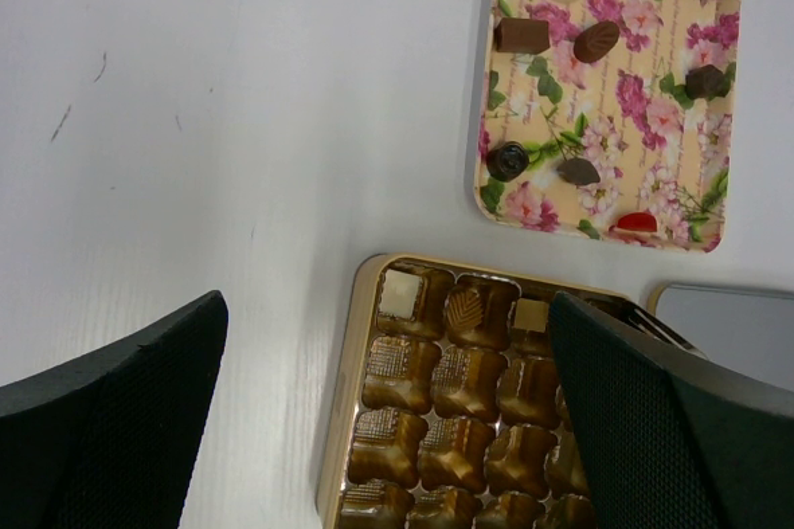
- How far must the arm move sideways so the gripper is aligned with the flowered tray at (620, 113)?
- 173 mm to the right or so.
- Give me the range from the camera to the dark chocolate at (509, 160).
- Depth: 360 mm.
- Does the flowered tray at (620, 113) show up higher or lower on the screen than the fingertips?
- In the picture, the flowered tray at (620, 113) appears higher than the fingertips.
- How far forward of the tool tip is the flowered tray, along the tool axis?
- About 248 mm.
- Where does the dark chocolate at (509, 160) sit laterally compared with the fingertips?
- Roughly 81 mm to the right.
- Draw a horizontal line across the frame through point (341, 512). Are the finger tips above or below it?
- The finger tips appear above point (341, 512) in the frame.
